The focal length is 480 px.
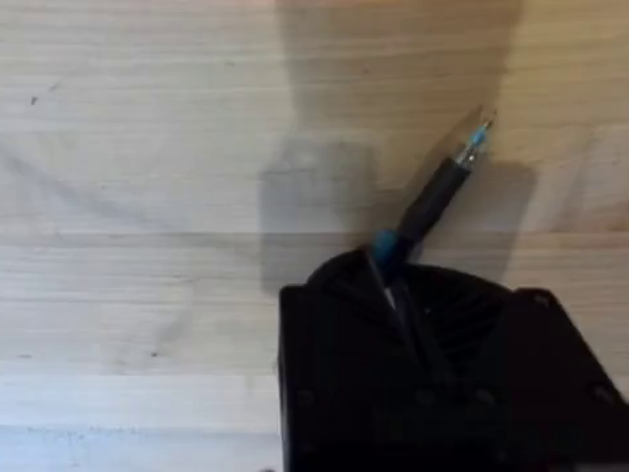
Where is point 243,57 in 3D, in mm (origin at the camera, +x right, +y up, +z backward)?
(-24, 61, -161)

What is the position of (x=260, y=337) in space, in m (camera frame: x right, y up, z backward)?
(-0.027, -0.049, -0.230)

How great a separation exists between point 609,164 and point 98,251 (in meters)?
0.21

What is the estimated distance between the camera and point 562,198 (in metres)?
0.20

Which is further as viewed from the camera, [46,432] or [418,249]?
[46,432]

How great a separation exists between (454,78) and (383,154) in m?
0.04

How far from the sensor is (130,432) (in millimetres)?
263

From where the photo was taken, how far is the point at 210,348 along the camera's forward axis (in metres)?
0.23

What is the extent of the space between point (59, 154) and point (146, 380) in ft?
0.41

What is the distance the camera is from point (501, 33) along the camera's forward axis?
0.16 meters

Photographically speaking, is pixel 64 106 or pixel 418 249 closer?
pixel 64 106

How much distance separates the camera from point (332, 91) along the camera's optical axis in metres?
0.17

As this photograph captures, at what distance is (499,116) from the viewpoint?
0.18 meters

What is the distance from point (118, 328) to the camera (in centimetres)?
22.1

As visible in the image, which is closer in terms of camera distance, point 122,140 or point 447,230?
point 122,140

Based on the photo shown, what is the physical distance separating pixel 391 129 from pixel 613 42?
0.08 m

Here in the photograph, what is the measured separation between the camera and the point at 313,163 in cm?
18.3

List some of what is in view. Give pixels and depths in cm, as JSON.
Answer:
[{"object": "pen", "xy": [435, 198], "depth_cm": 18.4}]
